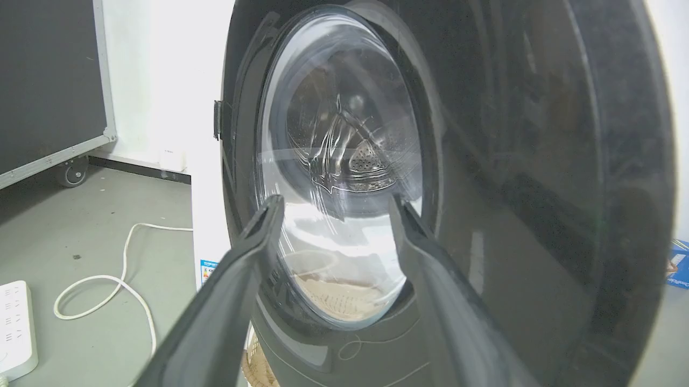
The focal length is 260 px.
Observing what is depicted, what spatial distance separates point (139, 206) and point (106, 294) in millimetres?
407

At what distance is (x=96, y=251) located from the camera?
0.713 metres

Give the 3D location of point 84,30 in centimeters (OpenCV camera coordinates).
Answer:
(-83.3, -50.9, 79.8)

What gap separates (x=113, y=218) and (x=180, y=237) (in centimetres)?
25.1

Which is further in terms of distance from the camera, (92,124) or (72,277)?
(92,124)

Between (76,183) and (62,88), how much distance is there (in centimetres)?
36.3

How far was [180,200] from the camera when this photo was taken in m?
1.003

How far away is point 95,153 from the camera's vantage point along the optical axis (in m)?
1.073

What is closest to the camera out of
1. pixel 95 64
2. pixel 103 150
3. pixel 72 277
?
pixel 72 277

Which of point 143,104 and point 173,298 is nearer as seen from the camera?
point 173,298

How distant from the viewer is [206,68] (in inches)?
15.90

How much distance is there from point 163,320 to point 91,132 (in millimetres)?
800

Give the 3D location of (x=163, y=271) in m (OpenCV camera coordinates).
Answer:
(-0.482, 0.228, 0.700)

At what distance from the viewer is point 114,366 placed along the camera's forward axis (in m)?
0.478

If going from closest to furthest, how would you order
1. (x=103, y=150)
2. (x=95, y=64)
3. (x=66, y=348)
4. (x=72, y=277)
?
(x=66, y=348)
(x=72, y=277)
(x=95, y=64)
(x=103, y=150)

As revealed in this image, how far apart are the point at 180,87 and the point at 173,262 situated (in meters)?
0.622

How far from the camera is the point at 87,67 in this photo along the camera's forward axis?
845 millimetres

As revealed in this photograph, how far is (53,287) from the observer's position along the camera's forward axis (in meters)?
0.594

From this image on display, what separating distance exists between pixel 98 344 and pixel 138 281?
0.168 m

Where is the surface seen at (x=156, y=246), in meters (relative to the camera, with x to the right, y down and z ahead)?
(-0.551, 0.180, 0.773)

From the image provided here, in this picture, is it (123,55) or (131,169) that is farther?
(131,169)

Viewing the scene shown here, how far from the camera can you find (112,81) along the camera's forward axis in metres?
0.945

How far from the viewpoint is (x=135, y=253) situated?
29.00 inches
